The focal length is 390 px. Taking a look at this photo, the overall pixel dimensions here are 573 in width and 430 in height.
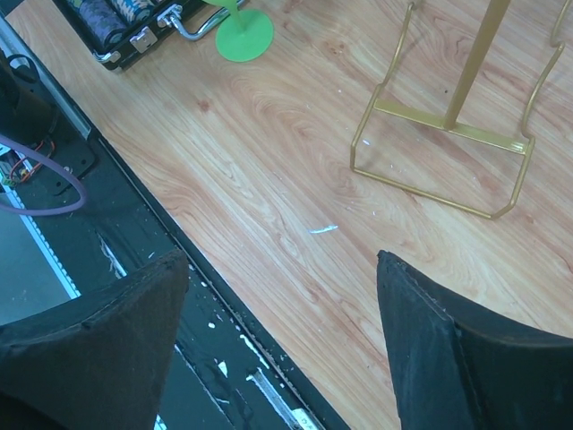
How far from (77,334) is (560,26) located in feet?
1.708

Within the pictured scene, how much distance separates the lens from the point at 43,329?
7.5 centimetres

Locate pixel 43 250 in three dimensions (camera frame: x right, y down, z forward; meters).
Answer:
(-0.286, 0.042, 0.454)

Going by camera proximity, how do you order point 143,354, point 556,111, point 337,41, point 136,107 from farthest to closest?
point 136,107 → point 337,41 → point 556,111 → point 143,354

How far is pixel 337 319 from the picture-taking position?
376mm

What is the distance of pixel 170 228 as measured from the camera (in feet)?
1.419

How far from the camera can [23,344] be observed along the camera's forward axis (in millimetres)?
63

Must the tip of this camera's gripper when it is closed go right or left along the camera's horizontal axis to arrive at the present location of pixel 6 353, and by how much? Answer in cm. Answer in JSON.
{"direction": "left", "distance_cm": 4.0}

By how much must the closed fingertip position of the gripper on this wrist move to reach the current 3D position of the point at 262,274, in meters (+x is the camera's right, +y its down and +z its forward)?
(-0.021, 0.045, 0.251)

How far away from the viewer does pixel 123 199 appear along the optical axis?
451mm

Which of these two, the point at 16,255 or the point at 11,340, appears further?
the point at 16,255

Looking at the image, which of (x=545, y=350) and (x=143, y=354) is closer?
(x=545, y=350)

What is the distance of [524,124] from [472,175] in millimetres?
72

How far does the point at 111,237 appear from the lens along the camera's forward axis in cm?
44.1

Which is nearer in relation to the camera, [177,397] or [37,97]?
[177,397]

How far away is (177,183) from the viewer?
0.444m

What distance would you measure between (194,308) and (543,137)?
15.67 inches

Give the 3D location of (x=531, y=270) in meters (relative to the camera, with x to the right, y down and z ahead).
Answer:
(0.229, 0.052, 0.353)

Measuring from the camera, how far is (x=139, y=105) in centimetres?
48.0

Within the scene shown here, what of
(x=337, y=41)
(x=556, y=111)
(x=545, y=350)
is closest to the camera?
(x=545, y=350)

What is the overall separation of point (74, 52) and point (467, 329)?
0.602 m

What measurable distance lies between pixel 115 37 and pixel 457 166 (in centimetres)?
42.3

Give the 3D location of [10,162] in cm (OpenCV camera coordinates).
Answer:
(-35.3, -6.7, 49.2)

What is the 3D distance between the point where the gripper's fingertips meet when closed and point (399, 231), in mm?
263

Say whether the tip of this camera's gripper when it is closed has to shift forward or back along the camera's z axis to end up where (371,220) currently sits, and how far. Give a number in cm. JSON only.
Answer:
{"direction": "forward", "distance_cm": 24.3}

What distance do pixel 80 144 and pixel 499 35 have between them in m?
0.503

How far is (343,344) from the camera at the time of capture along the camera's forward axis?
369mm
